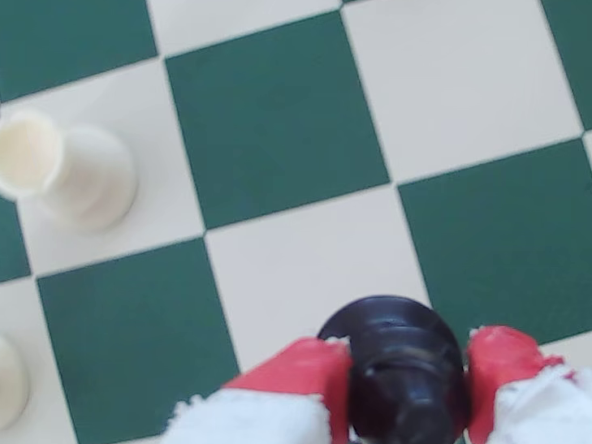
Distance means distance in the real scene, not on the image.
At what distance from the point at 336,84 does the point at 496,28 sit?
3.2 cm

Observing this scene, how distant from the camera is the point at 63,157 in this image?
0.529 feet

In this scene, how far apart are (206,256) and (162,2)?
0.169 feet

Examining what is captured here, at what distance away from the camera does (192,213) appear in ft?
0.62

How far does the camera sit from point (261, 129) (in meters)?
0.19

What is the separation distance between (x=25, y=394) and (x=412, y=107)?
0.10 m

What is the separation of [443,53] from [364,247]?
0.130ft

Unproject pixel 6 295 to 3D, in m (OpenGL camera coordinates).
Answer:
(-0.059, -0.015, -0.194)

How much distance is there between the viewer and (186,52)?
19.4cm

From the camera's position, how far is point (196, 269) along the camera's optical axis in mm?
189

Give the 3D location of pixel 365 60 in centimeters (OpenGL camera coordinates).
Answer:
(1.3, 3.1, -18.9)

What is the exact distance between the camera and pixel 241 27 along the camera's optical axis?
0.19 metres

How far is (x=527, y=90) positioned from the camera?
0.18m

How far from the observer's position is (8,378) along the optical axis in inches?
7.34

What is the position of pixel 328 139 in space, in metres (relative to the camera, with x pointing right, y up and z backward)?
(0.006, 0.016, -0.188)

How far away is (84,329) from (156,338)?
0.01 metres

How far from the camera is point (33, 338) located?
19.2 cm
